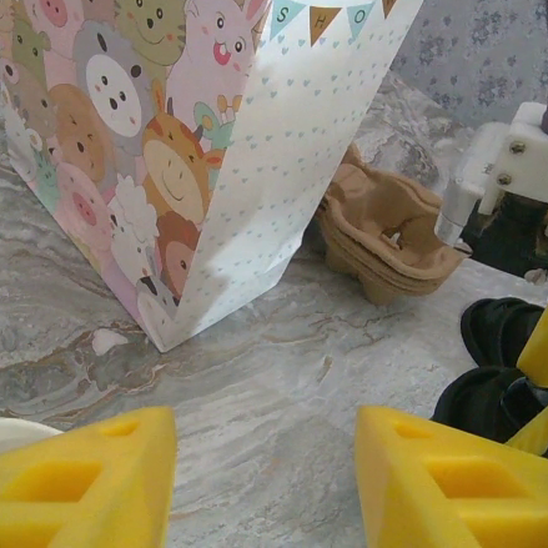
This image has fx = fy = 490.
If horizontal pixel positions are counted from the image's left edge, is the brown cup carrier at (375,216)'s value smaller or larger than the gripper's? Larger.
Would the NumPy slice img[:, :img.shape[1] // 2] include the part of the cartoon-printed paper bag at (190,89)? Yes.
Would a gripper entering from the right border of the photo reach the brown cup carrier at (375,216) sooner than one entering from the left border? Yes.
